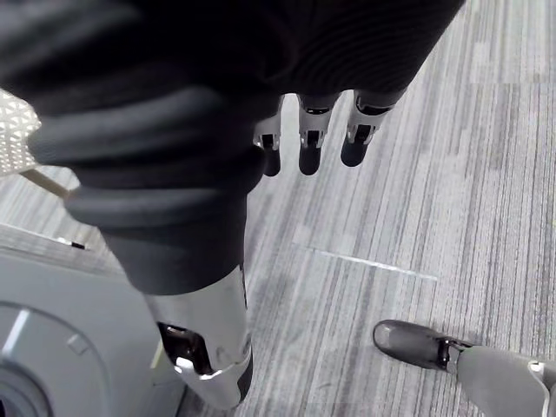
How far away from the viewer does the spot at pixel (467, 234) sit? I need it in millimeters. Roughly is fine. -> about 526 millimetres
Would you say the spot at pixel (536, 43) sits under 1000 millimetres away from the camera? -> yes
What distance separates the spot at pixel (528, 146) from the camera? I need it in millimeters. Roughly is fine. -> about 546 millimetres
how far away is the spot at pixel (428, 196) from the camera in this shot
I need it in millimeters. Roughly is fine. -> about 576 millimetres
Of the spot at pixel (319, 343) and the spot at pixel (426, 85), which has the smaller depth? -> the spot at pixel (319, 343)
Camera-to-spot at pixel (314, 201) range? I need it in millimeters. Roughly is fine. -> about 659 millimetres
